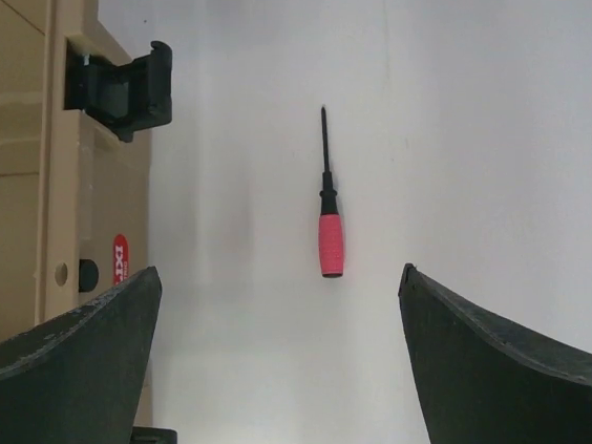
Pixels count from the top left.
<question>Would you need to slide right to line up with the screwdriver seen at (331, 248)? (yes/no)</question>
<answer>Yes</answer>
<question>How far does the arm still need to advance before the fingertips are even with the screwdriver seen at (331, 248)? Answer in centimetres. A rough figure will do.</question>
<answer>16 centimetres from the fingertips.</answer>
